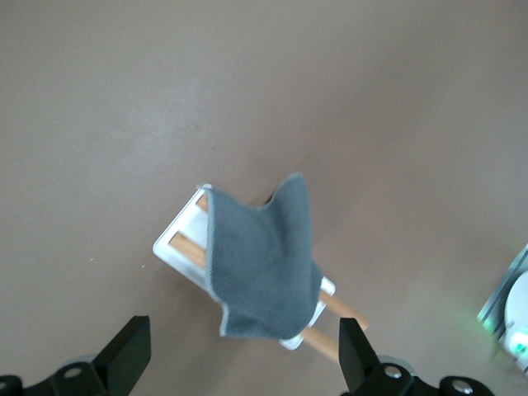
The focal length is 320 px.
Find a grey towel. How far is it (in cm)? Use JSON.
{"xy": [262, 275], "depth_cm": 29.3}
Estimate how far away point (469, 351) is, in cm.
55.5
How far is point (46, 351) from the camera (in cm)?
34.4
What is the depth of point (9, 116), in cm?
32.6
